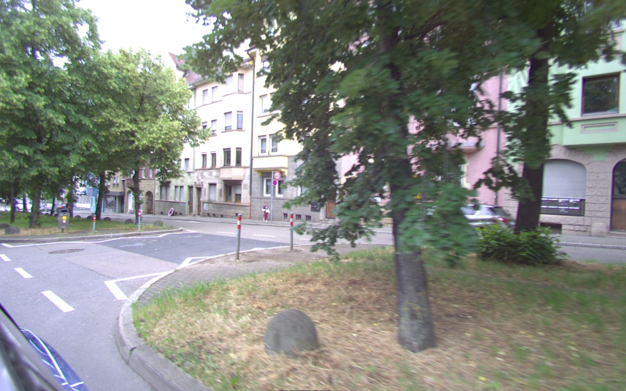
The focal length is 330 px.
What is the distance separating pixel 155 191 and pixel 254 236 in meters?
30.7

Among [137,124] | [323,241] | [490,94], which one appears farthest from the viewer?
[137,124]

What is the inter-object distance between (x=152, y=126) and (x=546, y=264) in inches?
668

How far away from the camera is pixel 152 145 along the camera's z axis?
15.9m

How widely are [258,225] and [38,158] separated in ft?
44.9

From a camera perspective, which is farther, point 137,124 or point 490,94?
point 137,124

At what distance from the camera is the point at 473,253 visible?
8.64 m

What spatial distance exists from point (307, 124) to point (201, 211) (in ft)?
102

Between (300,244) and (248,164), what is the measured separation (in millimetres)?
18188

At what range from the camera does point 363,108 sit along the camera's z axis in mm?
2804

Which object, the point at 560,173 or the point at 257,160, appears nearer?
the point at 560,173

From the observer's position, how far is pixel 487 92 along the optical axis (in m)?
3.09

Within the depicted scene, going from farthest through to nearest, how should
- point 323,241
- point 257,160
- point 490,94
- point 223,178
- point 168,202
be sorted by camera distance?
1. point 168,202
2. point 223,178
3. point 257,160
4. point 323,241
5. point 490,94

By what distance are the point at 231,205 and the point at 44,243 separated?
710 inches

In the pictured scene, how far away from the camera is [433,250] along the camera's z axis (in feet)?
28.8

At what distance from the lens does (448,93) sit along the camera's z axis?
2672 mm

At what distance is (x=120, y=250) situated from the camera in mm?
10538

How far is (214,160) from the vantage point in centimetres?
3297

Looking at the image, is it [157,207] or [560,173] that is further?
[157,207]

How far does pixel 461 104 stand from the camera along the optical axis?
8.42 feet

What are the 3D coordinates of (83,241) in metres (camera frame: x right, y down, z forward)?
(-8.73, 1.80, 12.63)

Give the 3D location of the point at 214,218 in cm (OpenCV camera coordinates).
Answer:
(-925, 228, 3217)

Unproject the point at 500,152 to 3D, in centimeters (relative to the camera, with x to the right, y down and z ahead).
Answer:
(202, -43, 342)
